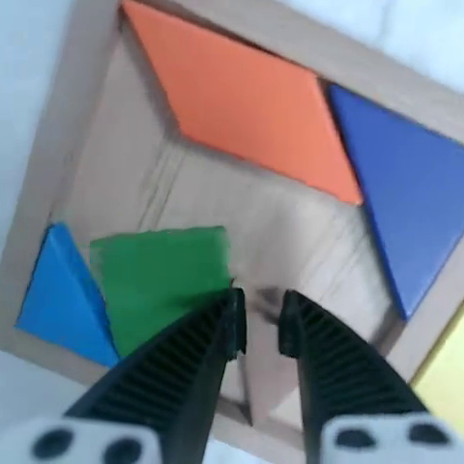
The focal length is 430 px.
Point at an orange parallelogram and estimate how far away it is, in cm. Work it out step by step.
Pixel: (242, 101)
Opposite edges: (223, 151), (263, 51)
Apparent size = √((263 - 223)² + (151 - 51)²) = 108 px
Actual size ≈ 2.5 cm
Distance from the camera = focal length · actual size / apparent size = 430 · 2.5 / 108 = 10.0 cm
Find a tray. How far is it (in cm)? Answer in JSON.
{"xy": [52, 164], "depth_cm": 11.6}
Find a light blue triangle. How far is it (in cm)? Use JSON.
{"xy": [62, 295], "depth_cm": 12.8}
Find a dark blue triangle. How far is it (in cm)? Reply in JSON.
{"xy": [415, 202], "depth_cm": 10.8}
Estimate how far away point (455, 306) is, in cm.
11.8
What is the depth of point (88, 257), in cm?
12.8
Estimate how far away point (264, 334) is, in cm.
13.0
